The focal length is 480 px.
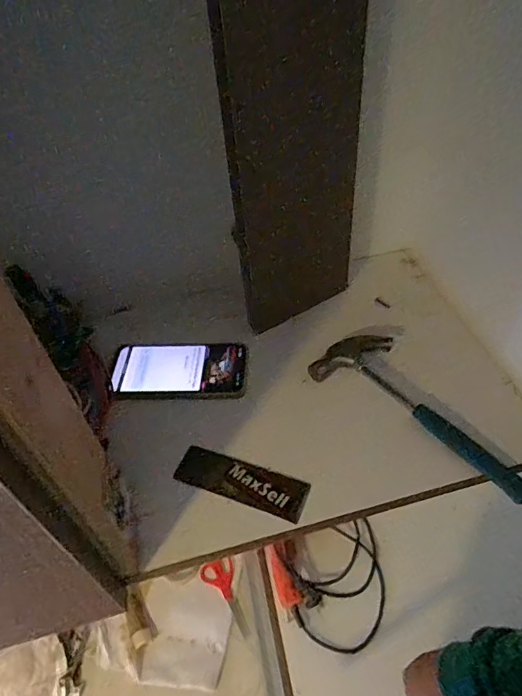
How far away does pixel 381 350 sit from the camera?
1.829ft

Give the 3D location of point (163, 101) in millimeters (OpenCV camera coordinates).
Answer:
(-107, -271, 524)

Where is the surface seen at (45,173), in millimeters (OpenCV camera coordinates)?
(-232, -189, 514)

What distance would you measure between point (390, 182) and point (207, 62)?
1.075ft

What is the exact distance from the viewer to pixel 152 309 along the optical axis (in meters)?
0.592

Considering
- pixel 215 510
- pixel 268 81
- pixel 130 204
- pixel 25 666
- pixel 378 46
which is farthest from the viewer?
pixel 25 666

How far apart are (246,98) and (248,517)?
1.420ft

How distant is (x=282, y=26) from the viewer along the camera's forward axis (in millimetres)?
472

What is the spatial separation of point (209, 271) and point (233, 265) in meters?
0.032

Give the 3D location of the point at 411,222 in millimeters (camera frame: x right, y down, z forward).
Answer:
(218, -182, 692)

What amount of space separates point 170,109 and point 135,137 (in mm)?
50

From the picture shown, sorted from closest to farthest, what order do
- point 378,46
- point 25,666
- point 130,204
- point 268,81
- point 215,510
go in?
1. point 215,510
2. point 268,81
3. point 130,204
4. point 378,46
5. point 25,666

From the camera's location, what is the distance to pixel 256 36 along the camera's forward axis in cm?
48.3

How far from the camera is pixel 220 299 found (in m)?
0.596

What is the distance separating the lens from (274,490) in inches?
18.26

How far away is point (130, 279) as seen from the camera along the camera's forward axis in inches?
22.91

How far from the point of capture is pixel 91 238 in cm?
55.8

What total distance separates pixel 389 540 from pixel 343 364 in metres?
0.563

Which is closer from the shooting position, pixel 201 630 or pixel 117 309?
pixel 117 309

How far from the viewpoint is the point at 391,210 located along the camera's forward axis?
0.727m

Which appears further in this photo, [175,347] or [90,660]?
[90,660]

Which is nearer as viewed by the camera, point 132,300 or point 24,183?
point 24,183

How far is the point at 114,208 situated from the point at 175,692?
0.834 metres
